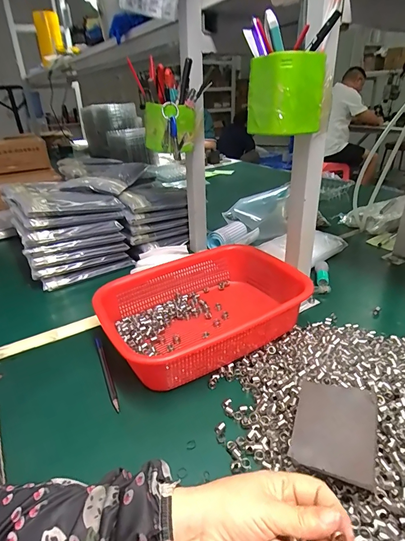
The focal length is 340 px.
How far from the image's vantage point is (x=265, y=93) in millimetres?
384

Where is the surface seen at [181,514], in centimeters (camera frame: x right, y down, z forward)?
(-1.4, 17.0, 23.8)

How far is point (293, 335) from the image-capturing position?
49.3 cm

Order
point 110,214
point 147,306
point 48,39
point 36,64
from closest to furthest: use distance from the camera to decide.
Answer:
1. point 147,306
2. point 110,214
3. point 48,39
4. point 36,64

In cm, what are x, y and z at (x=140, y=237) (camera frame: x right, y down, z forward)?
(-13.3, -7.2, 73.7)

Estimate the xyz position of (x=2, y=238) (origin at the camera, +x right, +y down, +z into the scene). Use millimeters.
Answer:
(-569, -92, 974)

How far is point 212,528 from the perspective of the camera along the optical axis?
232 millimetres

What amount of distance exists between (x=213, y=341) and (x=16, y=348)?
0.320 metres

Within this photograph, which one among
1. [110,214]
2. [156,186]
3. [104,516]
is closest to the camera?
[104,516]

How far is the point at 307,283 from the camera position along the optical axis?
488 millimetres

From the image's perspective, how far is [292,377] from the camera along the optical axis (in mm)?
400

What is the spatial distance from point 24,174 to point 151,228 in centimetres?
91.8

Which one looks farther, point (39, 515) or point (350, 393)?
point (350, 393)

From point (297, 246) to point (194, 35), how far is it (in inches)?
16.66

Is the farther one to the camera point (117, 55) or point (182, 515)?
point (117, 55)

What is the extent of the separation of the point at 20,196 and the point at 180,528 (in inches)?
26.81

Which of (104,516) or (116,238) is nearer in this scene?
(104,516)

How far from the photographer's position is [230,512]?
0.234 meters

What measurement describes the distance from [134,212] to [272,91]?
40.0 centimetres

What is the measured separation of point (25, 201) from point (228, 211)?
1.842 feet

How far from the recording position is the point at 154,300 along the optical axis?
573 mm

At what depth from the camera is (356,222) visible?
88.6 cm

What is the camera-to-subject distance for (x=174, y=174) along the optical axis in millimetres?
1730
